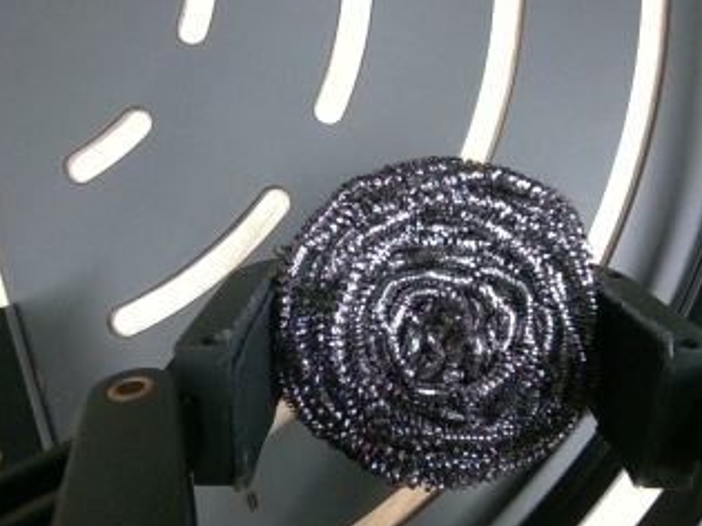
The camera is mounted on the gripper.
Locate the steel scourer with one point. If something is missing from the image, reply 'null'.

column 433, row 319

